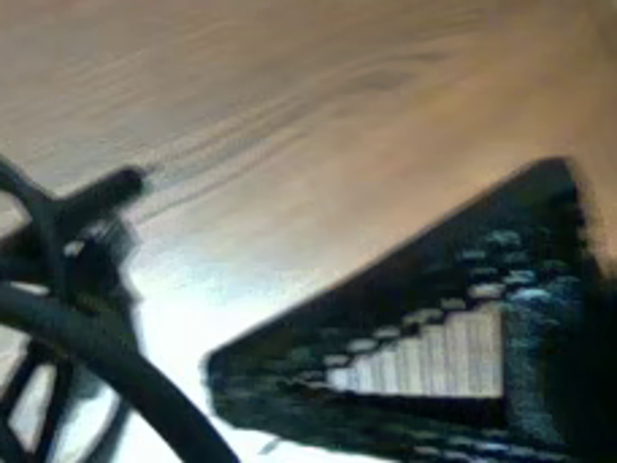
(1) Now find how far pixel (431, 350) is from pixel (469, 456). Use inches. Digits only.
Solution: 1.0
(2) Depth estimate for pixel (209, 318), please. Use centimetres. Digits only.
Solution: 41.4
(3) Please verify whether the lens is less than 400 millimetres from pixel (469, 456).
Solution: yes
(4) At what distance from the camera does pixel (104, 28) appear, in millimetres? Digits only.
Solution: 371
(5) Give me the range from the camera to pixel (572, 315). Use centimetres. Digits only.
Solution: 16.1
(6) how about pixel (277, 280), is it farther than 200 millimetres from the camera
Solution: yes
